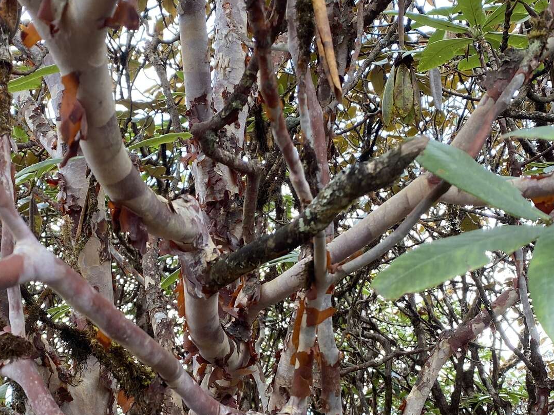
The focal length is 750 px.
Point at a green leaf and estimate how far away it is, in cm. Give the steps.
Location: (450, 259)
Edge pixels: (374, 287), (542, 225)
Span in the image = √((542 - 374)² + (287 - 225)²) = 179 px
Physical span ≈ 13.0 cm
Depth = focal length · physical span / span in the image = 750 · 13.0 / 179 = 54.5 cm
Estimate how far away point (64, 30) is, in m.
0.55
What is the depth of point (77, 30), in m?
0.55
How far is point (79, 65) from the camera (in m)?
0.58
